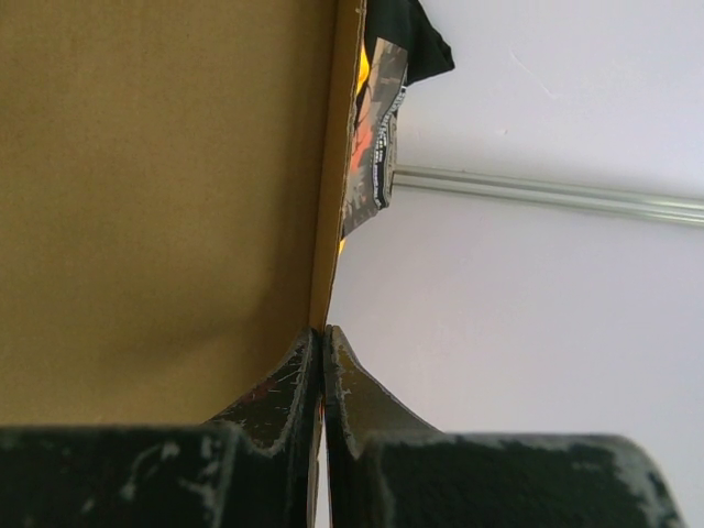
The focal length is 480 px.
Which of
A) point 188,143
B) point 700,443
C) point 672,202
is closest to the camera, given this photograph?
point 188,143

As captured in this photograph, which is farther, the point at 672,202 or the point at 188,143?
the point at 672,202

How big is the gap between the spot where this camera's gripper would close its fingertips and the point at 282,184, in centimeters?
4.8

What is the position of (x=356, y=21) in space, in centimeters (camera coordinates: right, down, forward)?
(0.1, -6.9, 13.5)

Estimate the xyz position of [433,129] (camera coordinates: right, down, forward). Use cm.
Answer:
(12.2, -20.1, 71.6)

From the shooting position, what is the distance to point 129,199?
0.458 ft

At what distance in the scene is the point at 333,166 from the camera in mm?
146

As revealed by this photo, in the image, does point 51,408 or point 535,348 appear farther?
point 535,348

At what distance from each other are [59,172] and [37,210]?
13mm

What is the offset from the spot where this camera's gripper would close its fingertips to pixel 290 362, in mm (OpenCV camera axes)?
(-4, 1, -42)

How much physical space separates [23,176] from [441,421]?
59.3 centimetres

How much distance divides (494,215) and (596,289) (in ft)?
0.609

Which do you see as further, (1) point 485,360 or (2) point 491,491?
(1) point 485,360

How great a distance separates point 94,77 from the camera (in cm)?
12.9

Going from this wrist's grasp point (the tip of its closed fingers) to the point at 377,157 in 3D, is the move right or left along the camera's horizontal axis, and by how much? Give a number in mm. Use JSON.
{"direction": "right", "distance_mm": 43}

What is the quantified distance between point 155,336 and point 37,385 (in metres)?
0.040

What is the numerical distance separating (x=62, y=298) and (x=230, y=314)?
5.1 cm

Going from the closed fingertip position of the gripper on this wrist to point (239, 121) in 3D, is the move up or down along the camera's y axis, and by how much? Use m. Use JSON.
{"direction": "up", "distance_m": 0.065}

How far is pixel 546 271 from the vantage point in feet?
2.344

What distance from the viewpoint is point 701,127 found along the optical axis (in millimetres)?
604

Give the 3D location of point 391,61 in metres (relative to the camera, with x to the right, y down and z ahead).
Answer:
(0.042, -0.220, 0.518)

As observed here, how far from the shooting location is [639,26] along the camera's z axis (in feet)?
1.682

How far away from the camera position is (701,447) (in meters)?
0.587

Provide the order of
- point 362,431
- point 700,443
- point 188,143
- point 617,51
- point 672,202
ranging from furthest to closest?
point 672,202, point 700,443, point 617,51, point 188,143, point 362,431

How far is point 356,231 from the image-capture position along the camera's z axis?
78.2cm

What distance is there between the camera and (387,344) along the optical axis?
689 millimetres
